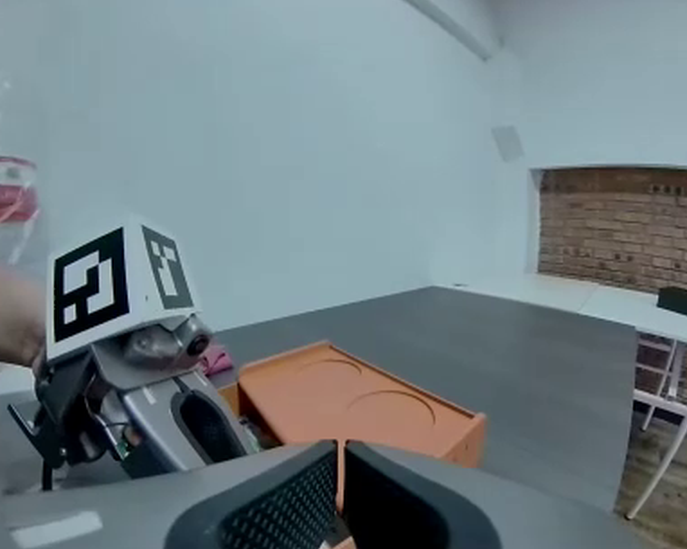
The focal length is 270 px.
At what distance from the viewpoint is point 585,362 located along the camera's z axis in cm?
39.7

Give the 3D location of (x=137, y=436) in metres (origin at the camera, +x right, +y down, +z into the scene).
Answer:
(-0.109, 0.081, 0.106)

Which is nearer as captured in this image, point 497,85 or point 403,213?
point 403,213

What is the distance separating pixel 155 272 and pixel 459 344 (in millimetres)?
545

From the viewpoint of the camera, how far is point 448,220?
3.882ft

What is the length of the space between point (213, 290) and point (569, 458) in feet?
2.51

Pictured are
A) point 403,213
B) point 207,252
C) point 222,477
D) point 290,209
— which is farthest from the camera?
point 403,213

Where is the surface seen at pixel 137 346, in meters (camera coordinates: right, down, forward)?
(-0.110, 0.035, 0.121)

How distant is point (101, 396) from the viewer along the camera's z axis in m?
0.11

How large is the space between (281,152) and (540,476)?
2.798 feet

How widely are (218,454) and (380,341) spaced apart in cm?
45.2

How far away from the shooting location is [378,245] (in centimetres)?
96.8

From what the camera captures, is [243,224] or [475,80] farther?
[475,80]

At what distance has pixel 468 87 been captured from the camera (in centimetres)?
121.5

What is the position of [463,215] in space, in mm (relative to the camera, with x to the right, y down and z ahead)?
(568, -293, 1247)

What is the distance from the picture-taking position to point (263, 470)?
7.0 centimetres

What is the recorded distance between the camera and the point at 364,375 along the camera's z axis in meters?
0.29

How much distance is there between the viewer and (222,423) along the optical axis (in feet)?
0.56

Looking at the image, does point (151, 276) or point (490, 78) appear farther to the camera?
point (490, 78)

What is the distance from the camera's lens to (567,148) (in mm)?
1202

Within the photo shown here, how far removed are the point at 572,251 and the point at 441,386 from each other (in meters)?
1.57

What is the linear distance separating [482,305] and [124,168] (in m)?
1.05

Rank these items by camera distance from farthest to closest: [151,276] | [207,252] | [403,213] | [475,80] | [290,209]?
[475,80]
[403,213]
[290,209]
[207,252]
[151,276]
